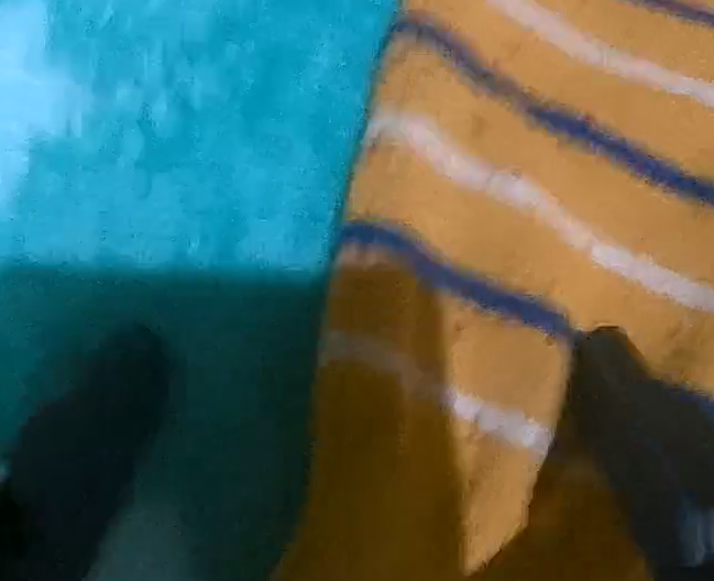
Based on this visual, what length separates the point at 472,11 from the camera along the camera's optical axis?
123mm

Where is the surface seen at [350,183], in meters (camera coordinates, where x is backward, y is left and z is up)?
(-0.121, 0.001, 0.019)

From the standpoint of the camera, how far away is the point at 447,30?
0.401ft

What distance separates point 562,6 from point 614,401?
0.081 m

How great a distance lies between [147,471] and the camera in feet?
0.383

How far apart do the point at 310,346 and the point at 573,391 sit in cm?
4.6

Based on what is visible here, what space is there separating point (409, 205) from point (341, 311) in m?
0.022

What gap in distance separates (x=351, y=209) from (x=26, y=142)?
67mm

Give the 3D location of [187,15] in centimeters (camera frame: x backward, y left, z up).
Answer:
(-12.7, 3.5, 5.5)

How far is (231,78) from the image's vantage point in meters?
0.126

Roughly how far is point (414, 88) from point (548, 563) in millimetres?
89

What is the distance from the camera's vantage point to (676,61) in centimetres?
12.1

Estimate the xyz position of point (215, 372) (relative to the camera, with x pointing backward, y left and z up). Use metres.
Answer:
(-0.120, 0.025, -0.015)

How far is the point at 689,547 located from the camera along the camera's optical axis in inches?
2.79

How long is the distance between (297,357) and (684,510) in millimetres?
71

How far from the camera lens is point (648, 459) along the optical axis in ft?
0.272

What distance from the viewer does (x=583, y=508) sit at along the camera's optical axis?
10.7 cm

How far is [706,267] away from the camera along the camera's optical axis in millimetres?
111
